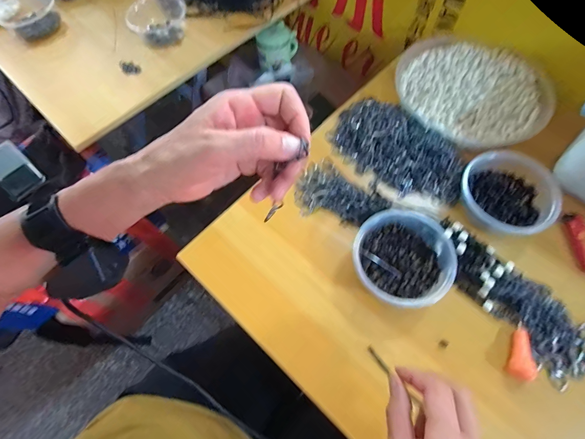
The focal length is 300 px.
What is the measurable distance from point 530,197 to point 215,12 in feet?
2.149

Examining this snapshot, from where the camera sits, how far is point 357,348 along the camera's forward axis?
34.3cm

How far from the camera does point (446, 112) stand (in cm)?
46.0

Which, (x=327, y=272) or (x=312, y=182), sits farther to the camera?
(x=312, y=182)

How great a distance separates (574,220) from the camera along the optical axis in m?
0.388

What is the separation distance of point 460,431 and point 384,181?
301 mm

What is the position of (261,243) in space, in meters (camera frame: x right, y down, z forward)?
(-0.041, 0.031, 0.401)

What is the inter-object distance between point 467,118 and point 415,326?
1.036 feet

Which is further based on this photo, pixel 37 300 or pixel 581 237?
pixel 37 300

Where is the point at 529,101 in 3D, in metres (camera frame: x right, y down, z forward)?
(0.357, -0.178, 0.458)

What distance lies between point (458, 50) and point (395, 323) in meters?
0.453

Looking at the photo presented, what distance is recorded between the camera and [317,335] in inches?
13.52

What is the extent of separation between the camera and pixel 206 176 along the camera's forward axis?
218mm

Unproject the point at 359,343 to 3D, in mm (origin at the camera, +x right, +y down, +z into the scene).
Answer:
(76, 140, 346)

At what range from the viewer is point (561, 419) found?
313 mm

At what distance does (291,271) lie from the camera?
382mm

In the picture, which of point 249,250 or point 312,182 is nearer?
point 249,250

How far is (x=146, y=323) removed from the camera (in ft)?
2.882

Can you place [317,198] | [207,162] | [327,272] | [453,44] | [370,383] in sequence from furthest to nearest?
1. [453,44]
2. [317,198]
3. [327,272]
4. [370,383]
5. [207,162]

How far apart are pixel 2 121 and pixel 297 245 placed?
3.763 ft

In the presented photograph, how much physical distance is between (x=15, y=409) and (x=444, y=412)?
1.071m

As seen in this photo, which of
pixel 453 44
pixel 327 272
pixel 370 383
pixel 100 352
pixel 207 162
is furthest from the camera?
pixel 100 352

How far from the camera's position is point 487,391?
326 millimetres
